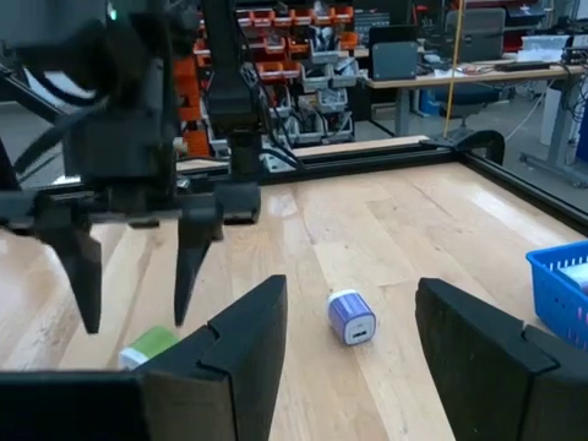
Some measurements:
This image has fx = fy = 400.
the surface at [381, 370] observed depth (centimeters): 29.2
the surface at [510, 390] camera range (centimeters): 6.1
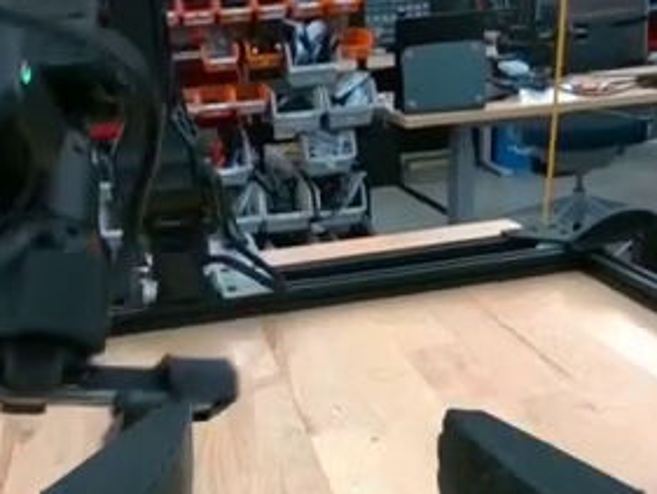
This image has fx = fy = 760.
the surface at [398, 429] observed depth (centimeters): 47.3
the surface at [220, 15] camera range (centimeters): 217.4
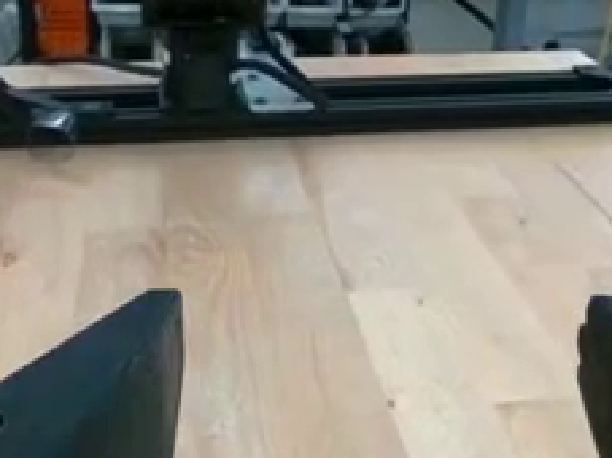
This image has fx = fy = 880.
the surface at [260, 351] observed depth (centimeters): 42.8
the surface at [306, 144] camera range (centimeters): 64.7
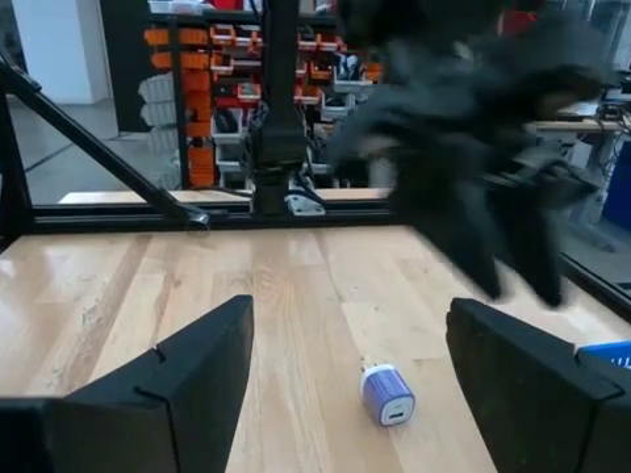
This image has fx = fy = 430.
the surface at [316, 101] observed depth (centimeters): 214.9
the surface at [625, 263] camera range (centimeters): 254.3
